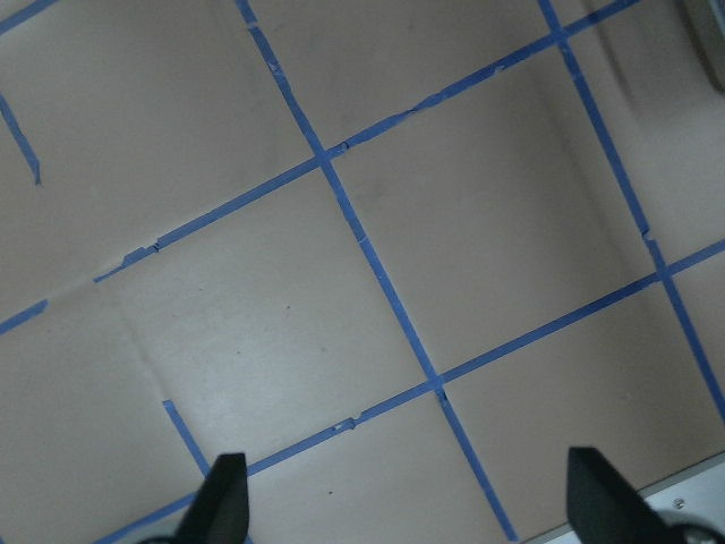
estimated 3D distance, point [340, 339] to point [109, 460]: 26.9 cm
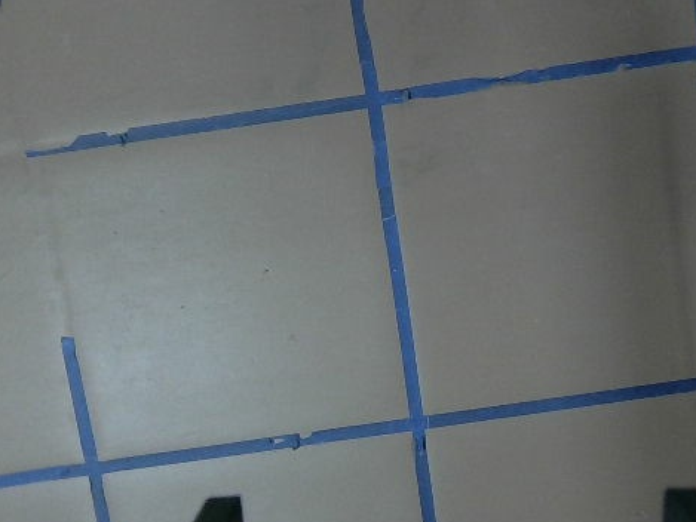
estimated 3D distance, point [77, 30] to point [385, 482]: 39.7 cm
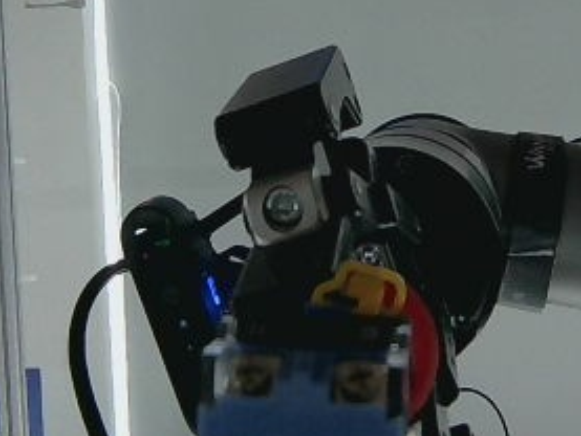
estimated 3D distance, point [219, 3] to point [479, 137]: 198.1 cm
